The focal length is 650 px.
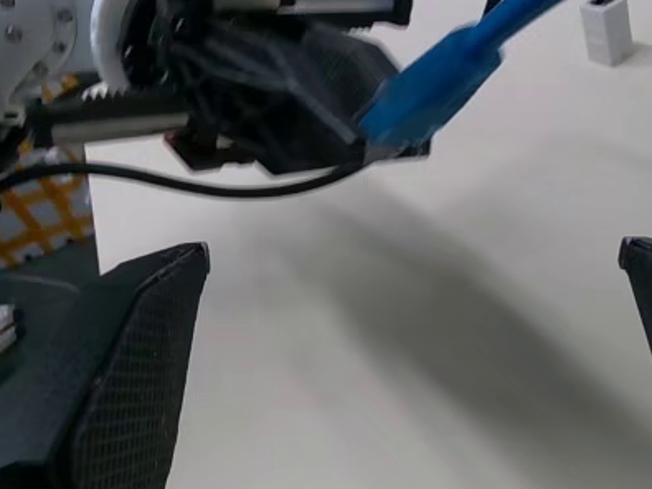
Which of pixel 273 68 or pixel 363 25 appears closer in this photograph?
pixel 273 68

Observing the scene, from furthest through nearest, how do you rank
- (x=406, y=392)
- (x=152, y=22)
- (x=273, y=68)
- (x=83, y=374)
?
(x=406, y=392), (x=152, y=22), (x=273, y=68), (x=83, y=374)

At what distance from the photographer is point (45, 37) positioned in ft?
0.788

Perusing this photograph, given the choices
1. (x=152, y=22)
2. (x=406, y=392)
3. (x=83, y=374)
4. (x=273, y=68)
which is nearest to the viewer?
(x=83, y=374)

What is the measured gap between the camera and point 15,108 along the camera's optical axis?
0.260 meters

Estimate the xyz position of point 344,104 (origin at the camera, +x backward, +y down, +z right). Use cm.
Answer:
(-13.3, -2.9, 0.4)

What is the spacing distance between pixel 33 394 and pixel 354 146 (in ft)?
0.211

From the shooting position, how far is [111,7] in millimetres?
183

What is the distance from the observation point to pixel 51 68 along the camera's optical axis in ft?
0.821

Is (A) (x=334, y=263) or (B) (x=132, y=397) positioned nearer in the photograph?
(B) (x=132, y=397)

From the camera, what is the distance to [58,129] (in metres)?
0.167

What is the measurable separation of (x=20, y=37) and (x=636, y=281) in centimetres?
23.2

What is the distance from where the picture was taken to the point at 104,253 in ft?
1.289

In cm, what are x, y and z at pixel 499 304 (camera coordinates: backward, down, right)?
(-25.9, 2.4, 6.9)

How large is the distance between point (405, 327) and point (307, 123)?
0.169 metres

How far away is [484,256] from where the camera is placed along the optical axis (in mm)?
282

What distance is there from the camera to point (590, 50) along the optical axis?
35.3 centimetres

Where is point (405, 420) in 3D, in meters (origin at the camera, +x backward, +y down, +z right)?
(-0.240, 0.064, 0.029)

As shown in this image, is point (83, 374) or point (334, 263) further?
point (334, 263)

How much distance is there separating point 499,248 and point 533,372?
2.62 inches

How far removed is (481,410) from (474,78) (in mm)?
155

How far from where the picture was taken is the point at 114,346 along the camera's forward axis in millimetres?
69
